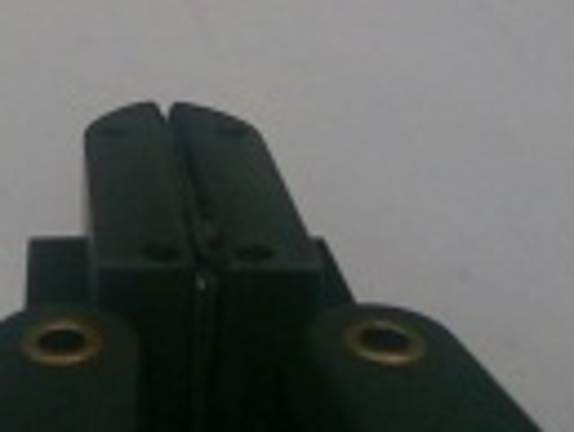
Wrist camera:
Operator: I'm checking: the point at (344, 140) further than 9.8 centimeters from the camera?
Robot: yes
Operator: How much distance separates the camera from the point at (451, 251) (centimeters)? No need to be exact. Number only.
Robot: 16
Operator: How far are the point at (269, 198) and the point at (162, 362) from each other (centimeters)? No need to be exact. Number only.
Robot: 2
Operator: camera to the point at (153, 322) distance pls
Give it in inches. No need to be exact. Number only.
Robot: 3
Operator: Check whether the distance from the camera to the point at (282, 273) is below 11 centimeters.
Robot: yes
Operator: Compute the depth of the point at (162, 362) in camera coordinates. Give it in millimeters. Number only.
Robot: 75
